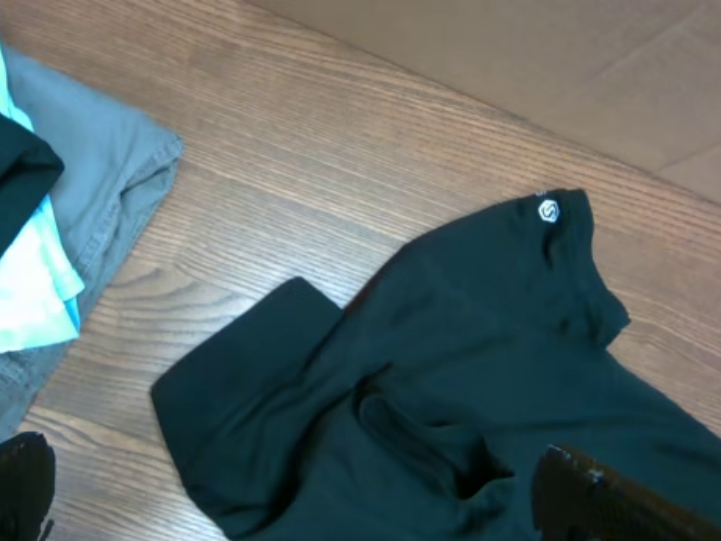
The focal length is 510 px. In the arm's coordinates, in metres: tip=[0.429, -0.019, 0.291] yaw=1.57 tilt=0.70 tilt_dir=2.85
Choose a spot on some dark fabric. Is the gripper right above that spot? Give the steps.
Dark fabric: pixel (363, 421)
Where the gripper would land: (201, 408)
Offset right in the picture ≈ 0.122 m
Offset up in the picture ≈ -0.009 m
Picture right, in the arm's axes = (cos(yaw), sin(yaw)) = (cos(1.57), sin(1.57)) = (0.001, 1.000)
Picture up, in the arm's axes = (-sin(yaw), cos(yaw)) = (-1.000, 0.001)
Move = offset right × picture right + offset up × picture up = 0.122 × (0.001, 1.000) + (-0.009) × (-1.000, 0.001) = (0.009, 0.122) m
New position = tip + move = (0.429, -0.019) + (0.009, 0.122) = (0.438, 0.103) m
Length of the move = √(0.009² + 0.122²) = 0.122 m
Lined up (within 0.02 m)? 0.122 ≥ 0.02, so no
